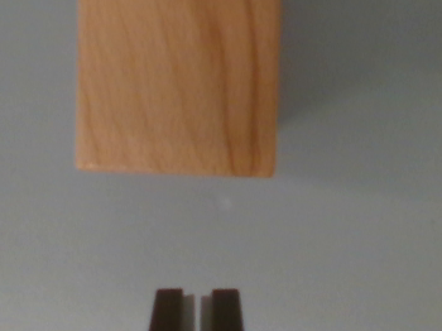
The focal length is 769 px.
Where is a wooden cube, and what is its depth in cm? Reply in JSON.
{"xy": [177, 74], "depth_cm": 16.7}
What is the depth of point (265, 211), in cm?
21.1
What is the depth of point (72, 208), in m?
0.21
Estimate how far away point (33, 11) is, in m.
0.21
